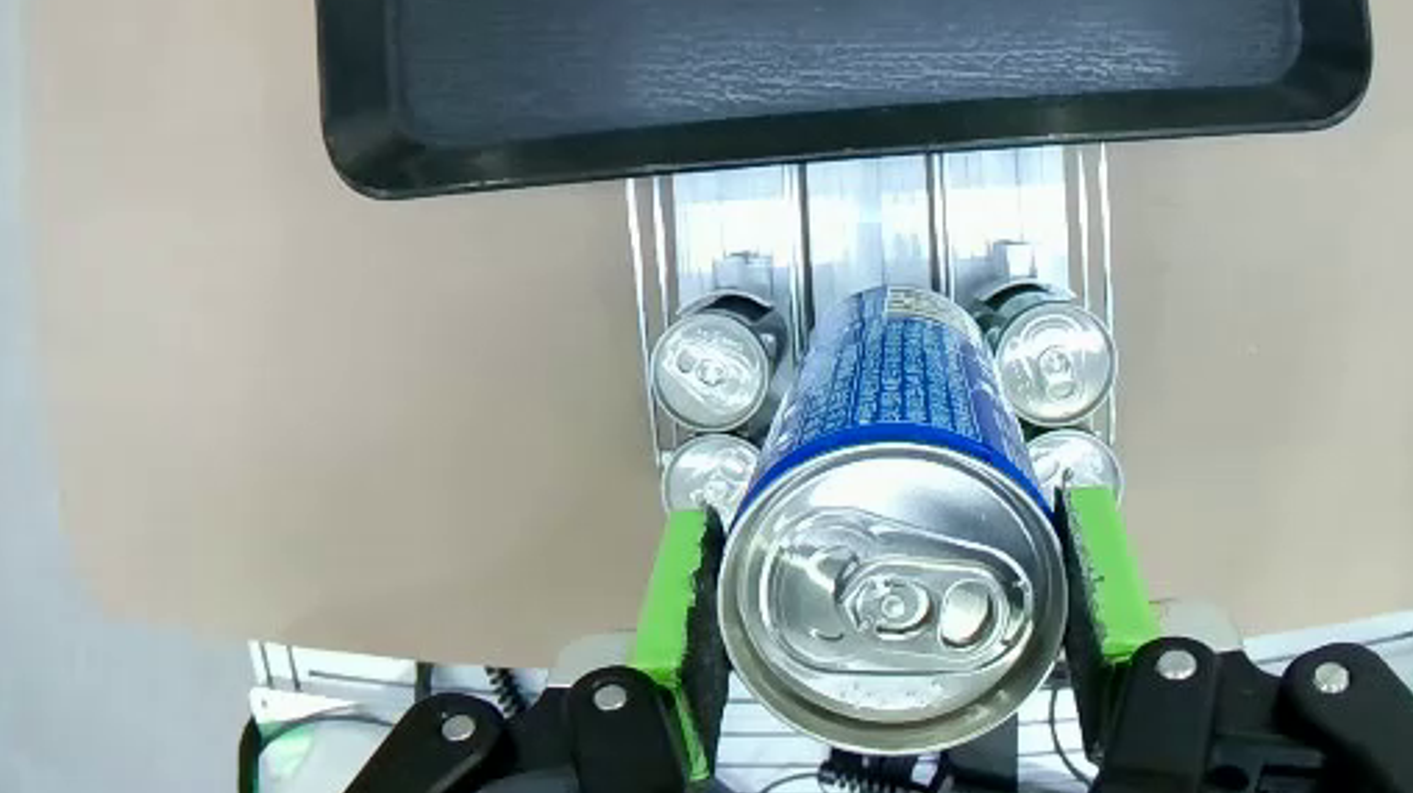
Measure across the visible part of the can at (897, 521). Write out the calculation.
Real span ≈ 4.6 cm
Endpoints: (720, 581), (1034, 476)
Span in pixels = √((1034 - 720)² + (581 - 476)²) = 331 px
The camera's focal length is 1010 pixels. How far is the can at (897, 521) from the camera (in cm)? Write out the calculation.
Distance = focal length × real span / span in pixels = 1010 × 4.6 / 331 = 14.0 cm
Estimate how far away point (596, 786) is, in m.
0.096
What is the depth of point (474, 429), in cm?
57.2
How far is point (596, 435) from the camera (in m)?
0.569
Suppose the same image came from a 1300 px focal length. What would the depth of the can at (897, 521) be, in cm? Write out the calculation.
Distance = focal length × real span / span in pixels = 1300 × 4.6 / 331 = 18.1 cm
